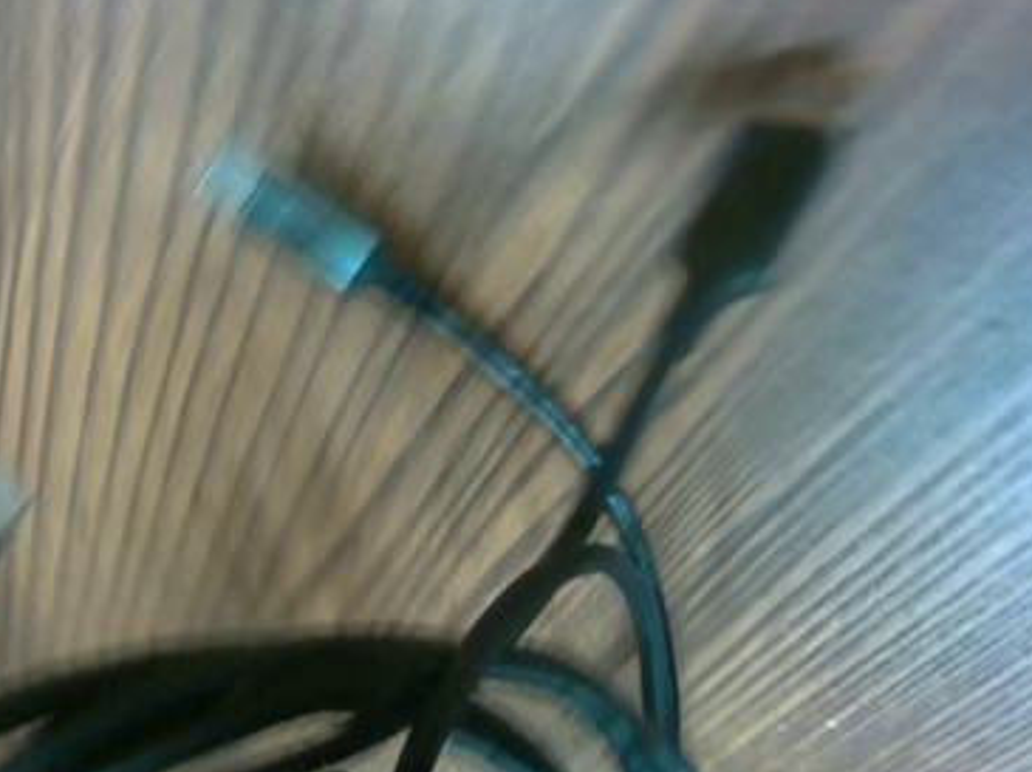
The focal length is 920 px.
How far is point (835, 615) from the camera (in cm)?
18.2
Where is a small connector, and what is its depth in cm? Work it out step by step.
Location: (281, 207)
Edge pixels: (214, 165), (366, 267)
Apparent size = sqrt((366 - 214)^2 + (267 - 165)^2) = 183 px
Real size: about 3.4 cm
Depth = focal length * real size / apparent size = 920 * 3.4 / 183 = 17.1 cm
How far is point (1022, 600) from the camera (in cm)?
17.0
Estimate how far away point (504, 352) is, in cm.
17.2
